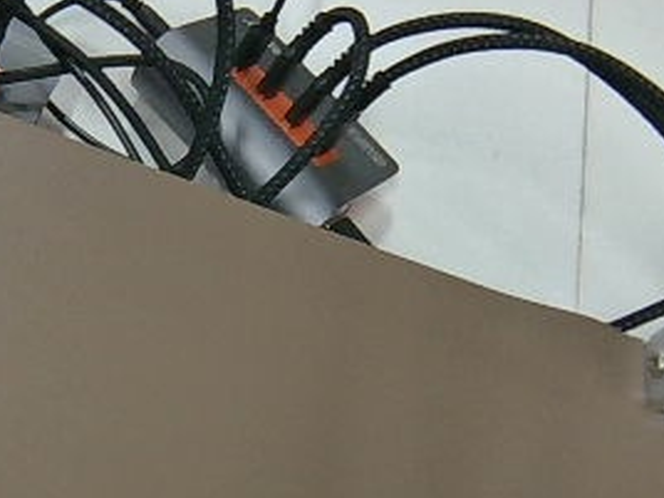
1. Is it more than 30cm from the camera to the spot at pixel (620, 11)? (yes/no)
Yes.
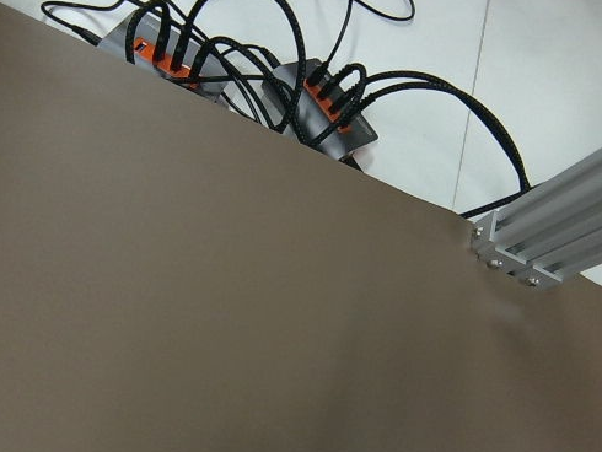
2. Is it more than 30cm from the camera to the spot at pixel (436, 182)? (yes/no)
Yes.
